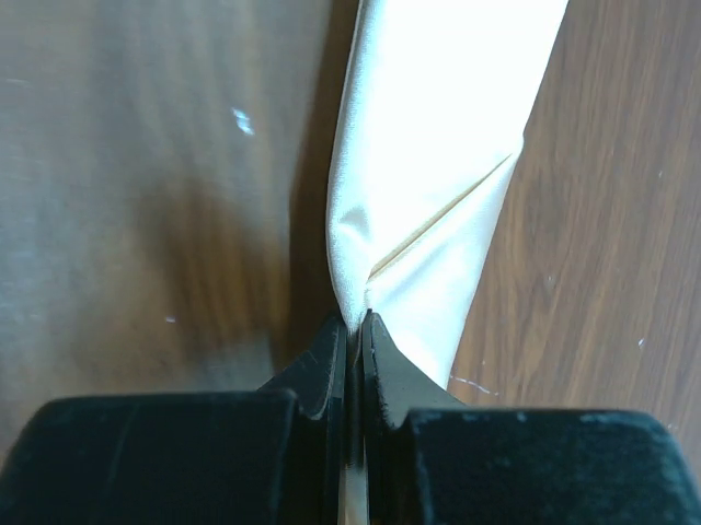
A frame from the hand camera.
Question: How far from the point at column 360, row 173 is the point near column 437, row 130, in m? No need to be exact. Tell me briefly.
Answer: About 0.04m apart.

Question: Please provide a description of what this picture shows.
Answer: The dark jaws of a gripper are closed on a folded piece of white fabric above a brown wood-grain surface.

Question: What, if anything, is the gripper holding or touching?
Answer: A folded white cloth

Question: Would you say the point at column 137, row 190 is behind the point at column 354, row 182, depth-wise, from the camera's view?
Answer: Nope

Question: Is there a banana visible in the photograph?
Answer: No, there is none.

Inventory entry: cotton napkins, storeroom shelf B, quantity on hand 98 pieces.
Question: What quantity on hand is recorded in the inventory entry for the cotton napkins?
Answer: 98 pieces

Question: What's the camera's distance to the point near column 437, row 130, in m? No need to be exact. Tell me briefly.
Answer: About 0.16m from the camera.

